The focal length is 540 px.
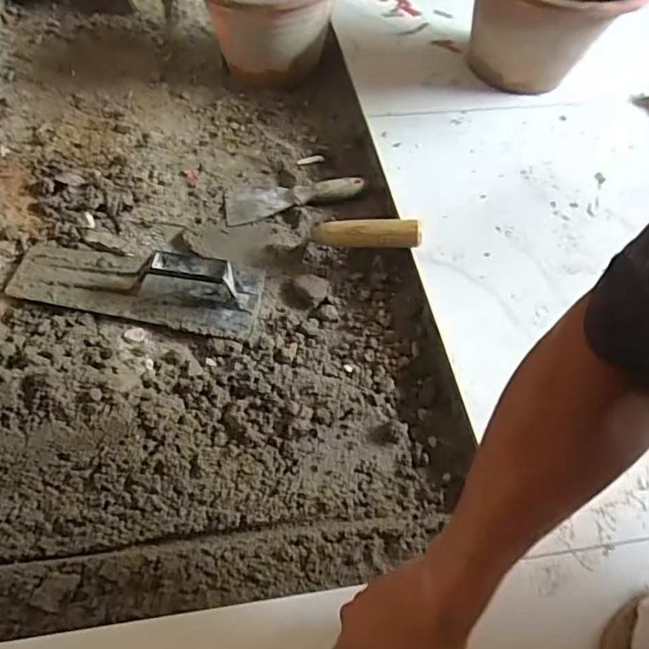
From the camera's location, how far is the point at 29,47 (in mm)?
915

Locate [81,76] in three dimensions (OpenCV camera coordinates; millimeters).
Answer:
(-427, -437, 904)

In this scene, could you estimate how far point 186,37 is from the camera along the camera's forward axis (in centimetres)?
100.0

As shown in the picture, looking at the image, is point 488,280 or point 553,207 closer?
point 488,280

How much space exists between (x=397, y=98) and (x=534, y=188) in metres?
0.260

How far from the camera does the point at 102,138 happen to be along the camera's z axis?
2.655ft

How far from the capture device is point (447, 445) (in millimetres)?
592

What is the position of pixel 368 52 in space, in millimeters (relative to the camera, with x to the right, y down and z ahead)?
(78, -488, 957)

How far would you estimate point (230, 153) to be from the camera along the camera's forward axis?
0.825 meters

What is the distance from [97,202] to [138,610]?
1.706 ft

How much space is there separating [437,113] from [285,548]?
0.644 metres

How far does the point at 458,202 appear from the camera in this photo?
2.421 ft

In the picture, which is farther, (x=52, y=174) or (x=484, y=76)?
(x=484, y=76)

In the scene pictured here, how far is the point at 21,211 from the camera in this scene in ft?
2.371

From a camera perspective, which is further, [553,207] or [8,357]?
[553,207]

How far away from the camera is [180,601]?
1.498 ft

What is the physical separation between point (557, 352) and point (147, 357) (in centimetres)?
44.0

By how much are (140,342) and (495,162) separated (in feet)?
1.790

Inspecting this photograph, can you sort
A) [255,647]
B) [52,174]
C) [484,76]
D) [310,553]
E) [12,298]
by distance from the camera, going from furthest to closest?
[484,76]
[52,174]
[12,298]
[310,553]
[255,647]

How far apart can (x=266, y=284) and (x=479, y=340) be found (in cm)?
26.4

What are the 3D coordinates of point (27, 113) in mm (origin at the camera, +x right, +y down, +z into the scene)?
(-479, -341, 826)

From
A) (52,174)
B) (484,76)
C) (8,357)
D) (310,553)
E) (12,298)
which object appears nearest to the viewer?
(310,553)

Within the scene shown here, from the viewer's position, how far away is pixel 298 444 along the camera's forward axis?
1.871 ft
